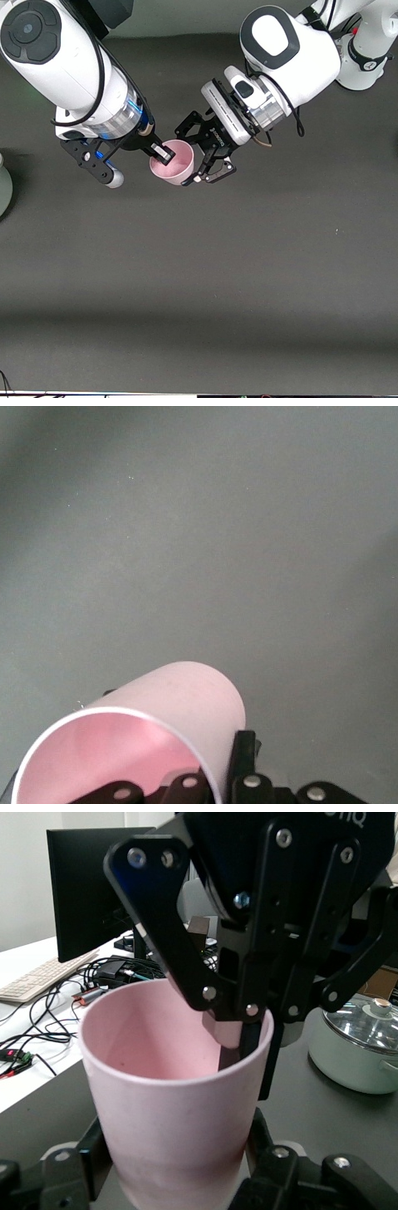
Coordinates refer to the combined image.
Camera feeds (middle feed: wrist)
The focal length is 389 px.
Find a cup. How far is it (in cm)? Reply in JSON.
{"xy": [142, 741], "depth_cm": 19.3}
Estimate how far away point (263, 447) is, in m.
0.49
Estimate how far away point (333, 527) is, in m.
0.52
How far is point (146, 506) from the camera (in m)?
0.54
